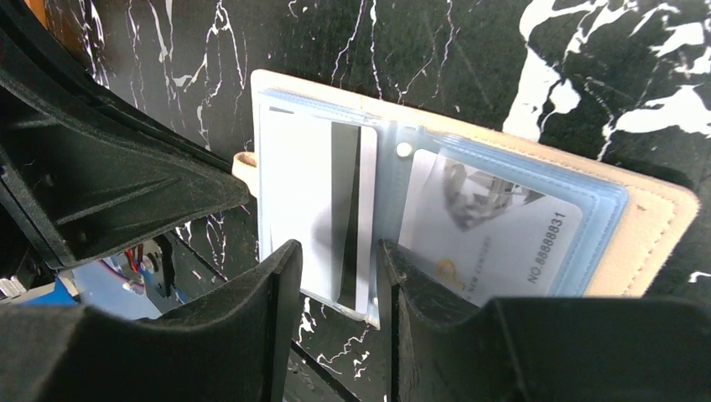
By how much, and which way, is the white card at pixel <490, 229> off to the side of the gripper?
Right: 5.0 centimetres

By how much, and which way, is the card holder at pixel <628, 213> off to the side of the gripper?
Right: 7.9 centimetres

